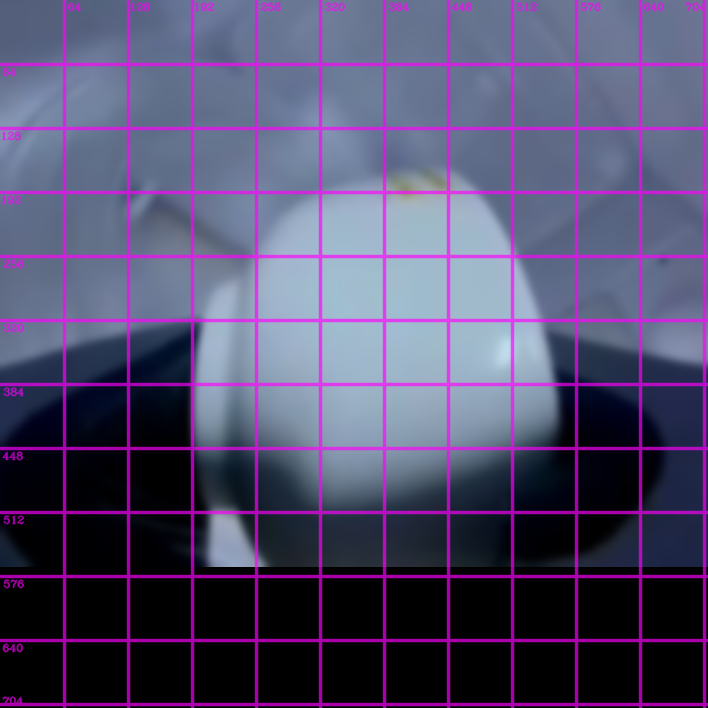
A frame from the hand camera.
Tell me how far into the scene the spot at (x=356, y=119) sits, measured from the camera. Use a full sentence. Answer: The camera sees the spot at (x=356, y=119) at a depth of 10 inches.
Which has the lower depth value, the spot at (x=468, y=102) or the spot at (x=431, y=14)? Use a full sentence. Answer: Looking at the spot at (x=468, y=102) and the spot at (x=431, y=14), what sits nearer the lens is the spot at (x=431, y=14).
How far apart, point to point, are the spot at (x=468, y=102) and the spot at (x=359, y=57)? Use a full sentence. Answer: The spot at (x=468, y=102) and the spot at (x=359, y=57) sit about 3 inches from each other.
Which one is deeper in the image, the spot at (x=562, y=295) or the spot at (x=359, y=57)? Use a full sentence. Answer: In this photo, of the spot at (x=359, y=57) and the spot at (x=562, y=295), the more distant one is the spot at (x=562, y=295).
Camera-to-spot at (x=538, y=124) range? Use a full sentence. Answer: The depth of the spot at (x=538, y=124) is 10 inches.
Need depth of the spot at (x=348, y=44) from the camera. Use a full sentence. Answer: The spot at (x=348, y=44) appears at a camera distance of 9 inches.
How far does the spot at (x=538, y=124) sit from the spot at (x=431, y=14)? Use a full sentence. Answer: The distance from the spot at (x=431, y=14) to the spot at (x=538, y=124) is 4 inches.
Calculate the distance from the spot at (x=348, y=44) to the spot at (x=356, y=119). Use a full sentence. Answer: The direct distance between the spot at (x=348, y=44) and the spot at (x=356, y=119) works out to 2 inches.
